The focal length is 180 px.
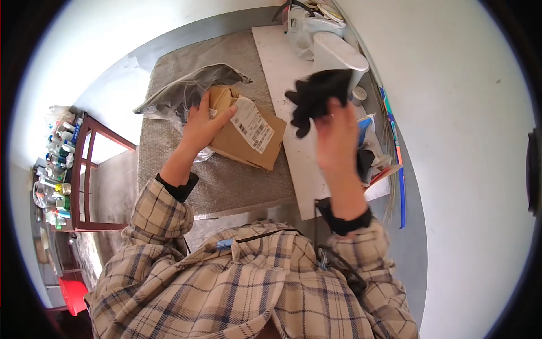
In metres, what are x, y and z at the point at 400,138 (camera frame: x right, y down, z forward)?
(0.386, -0.105, 0.428)

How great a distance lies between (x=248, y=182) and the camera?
524 mm

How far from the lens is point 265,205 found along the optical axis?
517 mm

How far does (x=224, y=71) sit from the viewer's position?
35.7 centimetres

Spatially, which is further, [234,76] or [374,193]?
[374,193]

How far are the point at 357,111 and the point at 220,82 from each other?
481mm

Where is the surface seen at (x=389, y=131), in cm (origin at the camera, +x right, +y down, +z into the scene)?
(36.7, -13.0, 46.4)

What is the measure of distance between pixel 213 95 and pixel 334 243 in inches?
15.65

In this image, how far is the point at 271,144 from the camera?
460mm

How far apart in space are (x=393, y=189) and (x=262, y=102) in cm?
55.6

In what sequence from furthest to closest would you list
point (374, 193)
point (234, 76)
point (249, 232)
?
point (374, 193) > point (234, 76) > point (249, 232)

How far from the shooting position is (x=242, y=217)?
51.77 inches

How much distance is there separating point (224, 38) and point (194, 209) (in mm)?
898

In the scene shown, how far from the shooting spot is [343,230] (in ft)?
0.91

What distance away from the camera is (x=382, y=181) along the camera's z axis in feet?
1.71

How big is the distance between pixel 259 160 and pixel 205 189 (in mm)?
213

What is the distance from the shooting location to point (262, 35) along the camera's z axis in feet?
2.25

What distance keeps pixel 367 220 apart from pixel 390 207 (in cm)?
37.6

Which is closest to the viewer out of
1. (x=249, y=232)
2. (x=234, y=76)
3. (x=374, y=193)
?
(x=249, y=232)

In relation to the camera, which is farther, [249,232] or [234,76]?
[234,76]

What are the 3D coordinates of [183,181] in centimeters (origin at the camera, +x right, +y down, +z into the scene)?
(-17.2, 1.9, 29.6)

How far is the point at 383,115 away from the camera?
47.6 centimetres
